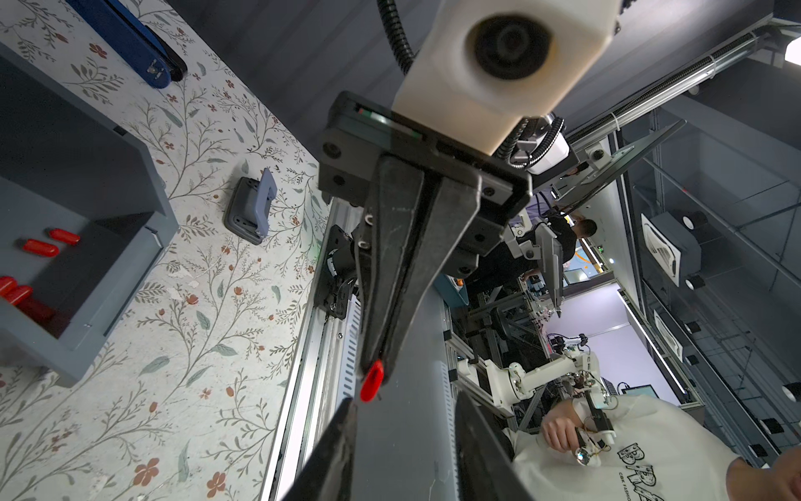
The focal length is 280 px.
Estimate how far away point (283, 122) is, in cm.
69.0
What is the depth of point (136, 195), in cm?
26.8
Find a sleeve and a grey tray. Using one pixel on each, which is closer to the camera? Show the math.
Sleeve: pixel (373, 381), depth ≈ 10.6 cm
Grey tray: pixel (130, 173), depth ≈ 25.3 cm
Comparison: 10.6 < 25.3
Closer to the camera: sleeve
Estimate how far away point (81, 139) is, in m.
0.23
